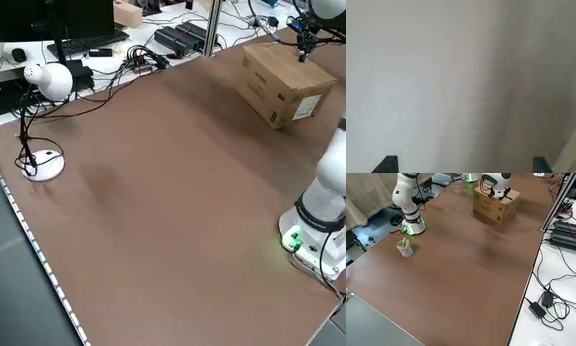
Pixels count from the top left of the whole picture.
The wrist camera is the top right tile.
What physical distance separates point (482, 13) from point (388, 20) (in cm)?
23.3

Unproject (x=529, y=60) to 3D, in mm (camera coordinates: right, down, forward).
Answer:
(177, -67, 575)

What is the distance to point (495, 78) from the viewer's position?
0.580 meters

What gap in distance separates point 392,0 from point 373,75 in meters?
0.187

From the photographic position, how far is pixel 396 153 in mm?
600

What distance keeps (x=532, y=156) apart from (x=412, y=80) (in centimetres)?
37.4

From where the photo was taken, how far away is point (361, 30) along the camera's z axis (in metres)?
0.569

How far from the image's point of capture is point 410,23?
568mm

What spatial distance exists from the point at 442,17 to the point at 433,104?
0.220 meters

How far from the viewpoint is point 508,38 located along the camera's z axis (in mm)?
570

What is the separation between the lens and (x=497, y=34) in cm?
57.0

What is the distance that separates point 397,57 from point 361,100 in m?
0.139

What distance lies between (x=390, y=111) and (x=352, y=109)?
93mm

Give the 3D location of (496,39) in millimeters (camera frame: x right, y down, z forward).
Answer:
(90, -118, 571)

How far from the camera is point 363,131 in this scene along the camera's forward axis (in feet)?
1.949

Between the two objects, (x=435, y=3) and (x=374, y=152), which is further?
(x=374, y=152)

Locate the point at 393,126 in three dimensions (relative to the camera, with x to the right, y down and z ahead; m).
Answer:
(-0.171, 0.102, 0.593)

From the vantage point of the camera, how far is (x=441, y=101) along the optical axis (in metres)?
0.587

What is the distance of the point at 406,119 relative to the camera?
59.1 cm
